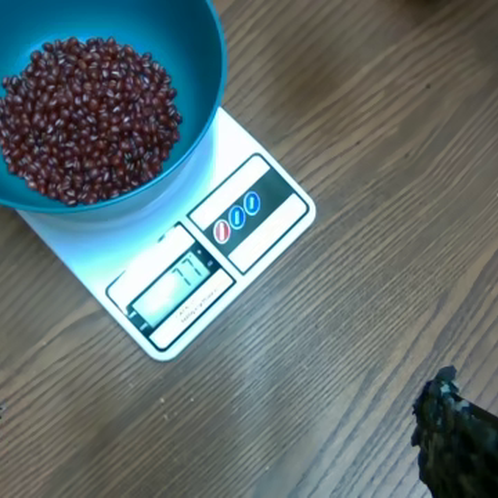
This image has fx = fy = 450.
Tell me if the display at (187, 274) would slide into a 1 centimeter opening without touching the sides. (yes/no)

No

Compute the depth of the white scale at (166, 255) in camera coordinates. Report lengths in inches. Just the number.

11.7

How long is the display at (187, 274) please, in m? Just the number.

0.052

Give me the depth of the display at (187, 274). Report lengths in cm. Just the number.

29.7

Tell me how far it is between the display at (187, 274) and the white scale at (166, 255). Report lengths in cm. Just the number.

1.9

